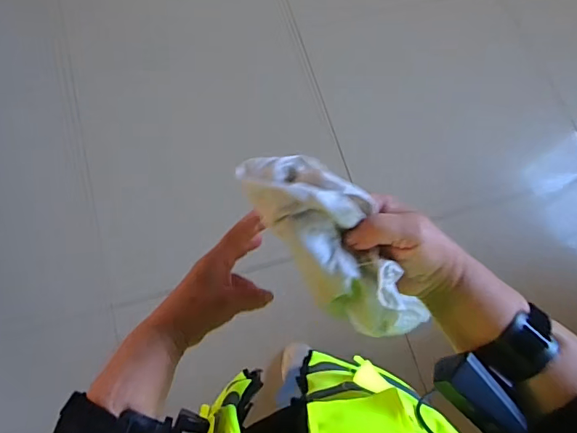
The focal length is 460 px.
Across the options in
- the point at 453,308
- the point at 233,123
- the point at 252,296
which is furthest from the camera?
the point at 233,123

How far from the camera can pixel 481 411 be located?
1.102 feet

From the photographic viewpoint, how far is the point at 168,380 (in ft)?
1.312

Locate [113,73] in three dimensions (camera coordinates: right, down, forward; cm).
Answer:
(-60.3, -49.5, 159.1)

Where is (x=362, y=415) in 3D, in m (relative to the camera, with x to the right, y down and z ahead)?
(0.054, 0.146, 0.338)

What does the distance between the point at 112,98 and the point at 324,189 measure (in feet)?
4.854

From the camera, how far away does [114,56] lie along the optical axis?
5.145 ft

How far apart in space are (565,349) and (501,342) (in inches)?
1.80

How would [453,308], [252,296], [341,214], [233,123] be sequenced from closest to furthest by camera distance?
[341,214]
[453,308]
[252,296]
[233,123]

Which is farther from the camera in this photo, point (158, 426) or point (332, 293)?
point (158, 426)

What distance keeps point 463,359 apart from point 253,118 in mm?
1429

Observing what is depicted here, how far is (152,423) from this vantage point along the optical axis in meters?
0.377

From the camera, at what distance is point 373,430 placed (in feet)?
1.053

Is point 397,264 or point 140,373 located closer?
point 397,264

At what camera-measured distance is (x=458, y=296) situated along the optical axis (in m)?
0.351

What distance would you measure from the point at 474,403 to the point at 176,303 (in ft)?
0.809

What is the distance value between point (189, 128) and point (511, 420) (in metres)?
1.541

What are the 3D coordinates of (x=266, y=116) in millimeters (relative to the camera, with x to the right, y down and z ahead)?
(-80, -359, 1656)

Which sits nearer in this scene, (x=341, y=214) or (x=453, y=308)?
(x=341, y=214)

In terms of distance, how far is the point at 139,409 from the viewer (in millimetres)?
372

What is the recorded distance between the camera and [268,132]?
1664 millimetres

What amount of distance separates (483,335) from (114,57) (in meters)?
1.561

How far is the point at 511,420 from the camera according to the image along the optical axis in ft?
1.092
